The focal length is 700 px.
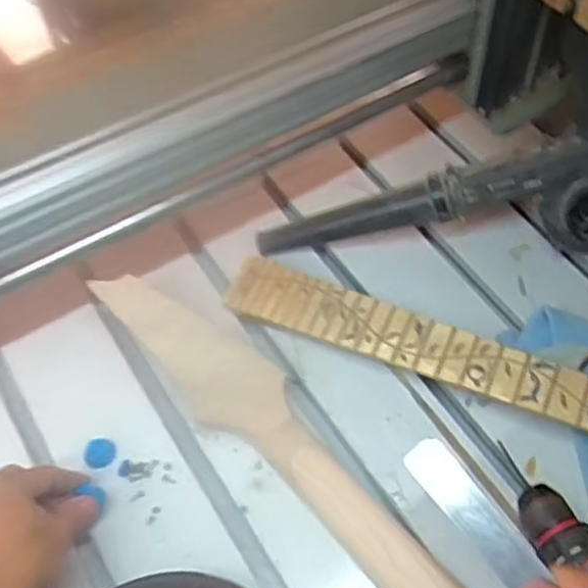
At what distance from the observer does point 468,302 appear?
68.4 cm

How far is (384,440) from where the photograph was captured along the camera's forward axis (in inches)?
23.41

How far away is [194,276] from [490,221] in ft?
1.009

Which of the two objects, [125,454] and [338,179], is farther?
[338,179]

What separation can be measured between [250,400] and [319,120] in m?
0.245

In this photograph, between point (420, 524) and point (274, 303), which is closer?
point (420, 524)

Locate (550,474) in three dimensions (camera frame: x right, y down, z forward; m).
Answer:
(0.215, 0.151, 0.568)

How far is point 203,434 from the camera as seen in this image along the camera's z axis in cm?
61.7

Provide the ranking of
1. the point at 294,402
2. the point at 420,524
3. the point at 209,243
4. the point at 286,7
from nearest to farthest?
the point at 420,524, the point at 294,402, the point at 209,243, the point at 286,7

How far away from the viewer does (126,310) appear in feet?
2.019

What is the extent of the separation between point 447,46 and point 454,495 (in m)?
0.386

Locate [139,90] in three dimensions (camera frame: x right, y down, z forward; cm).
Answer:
(-18.3, -24.7, 87.5)

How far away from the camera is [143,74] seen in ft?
2.847

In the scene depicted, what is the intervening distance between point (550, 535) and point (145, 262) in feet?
1.473

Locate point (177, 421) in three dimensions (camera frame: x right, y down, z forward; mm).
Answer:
(-98, 109, 625)

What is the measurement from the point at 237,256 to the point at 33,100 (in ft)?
0.992

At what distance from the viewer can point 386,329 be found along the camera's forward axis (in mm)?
618

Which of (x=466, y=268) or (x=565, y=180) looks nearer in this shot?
(x=565, y=180)

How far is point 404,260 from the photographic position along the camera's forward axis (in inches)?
28.56

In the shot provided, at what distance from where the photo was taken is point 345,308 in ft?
2.080

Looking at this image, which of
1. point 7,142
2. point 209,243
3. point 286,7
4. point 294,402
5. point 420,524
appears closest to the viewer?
point 420,524

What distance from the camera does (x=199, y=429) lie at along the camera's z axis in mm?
619

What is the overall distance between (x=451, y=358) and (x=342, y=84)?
25.1 centimetres
